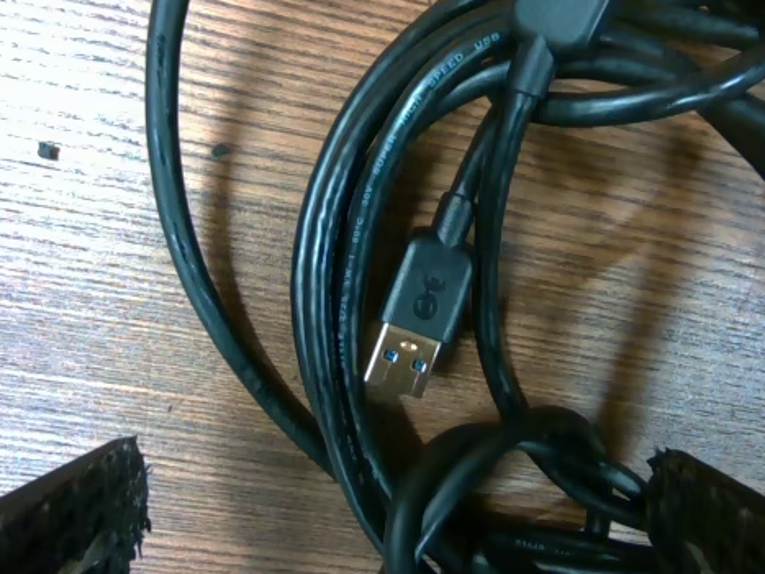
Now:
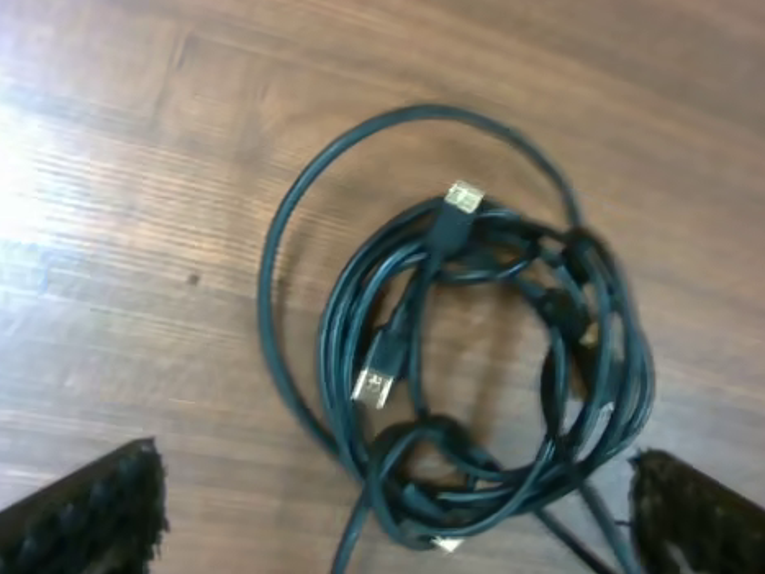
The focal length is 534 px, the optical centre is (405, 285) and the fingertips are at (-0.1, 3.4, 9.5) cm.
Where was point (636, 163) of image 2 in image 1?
out of view
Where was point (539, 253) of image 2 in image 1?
out of view
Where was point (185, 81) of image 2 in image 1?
out of view
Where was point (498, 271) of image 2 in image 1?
[685, 92]
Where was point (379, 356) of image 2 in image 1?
[413, 294]
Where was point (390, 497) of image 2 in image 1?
out of view
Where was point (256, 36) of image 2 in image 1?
out of view
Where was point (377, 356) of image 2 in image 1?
[409, 294]
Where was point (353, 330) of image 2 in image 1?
[354, 242]
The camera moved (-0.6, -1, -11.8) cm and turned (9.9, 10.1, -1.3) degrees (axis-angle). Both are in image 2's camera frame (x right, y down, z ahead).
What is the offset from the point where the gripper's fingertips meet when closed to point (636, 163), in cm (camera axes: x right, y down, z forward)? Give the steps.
In image 1: out of view, so can't triangulate
Depth by eye ~ 27.4 cm
Right of the camera = (x - centre x) * depth / focal length = (636 - 405) * 27.4 / 534 = 11.9 cm
Down from the camera = (y - centre y) * depth / focal length = (163 - 285) * 27.4 / 534 = -6.3 cm
Offset = (right, down, depth) - fingertips = (11.9, -6.3, 27.4) - (-0.1, 3.4, 9.5) = (12.0, -9.7, 17.9) cm
Between the fingers? no
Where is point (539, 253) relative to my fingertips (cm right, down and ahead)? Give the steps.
In image 1: out of view, so can't triangulate
Depth by eye ~ 22.3 cm
Right of the camera = (x - centre x) * depth / focal length = (539 - 405) * 22.3 / 534 = 5.6 cm
Down from the camera = (y - centre y) * depth / focal length = (253 - 285) * 22.3 / 534 = -1.3 cm
Offset = (right, down, depth) - fingertips = (5.6, -1.3, 22.3) - (-0.1, 3.4, 9.5) = (5.7, -4.7, 12.8) cm
Between the fingers? no
